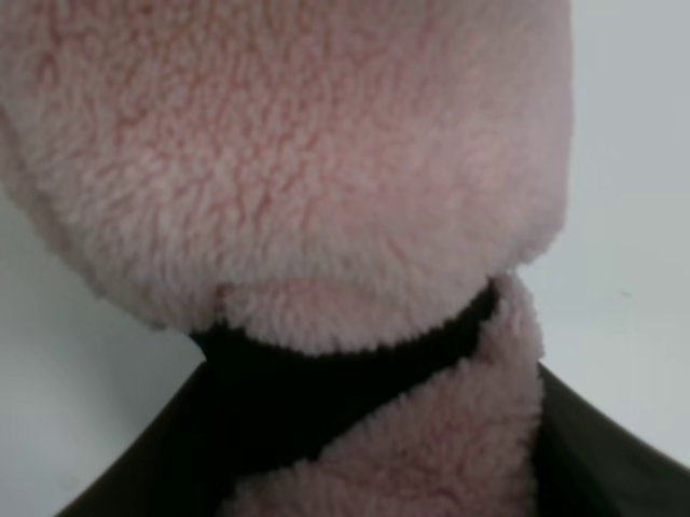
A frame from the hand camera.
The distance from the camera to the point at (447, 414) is 90 mm.
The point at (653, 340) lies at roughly 260 mm from the camera.
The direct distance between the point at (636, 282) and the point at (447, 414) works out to 199 mm.
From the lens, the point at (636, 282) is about 261 mm away.
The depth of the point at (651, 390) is 259 mm.
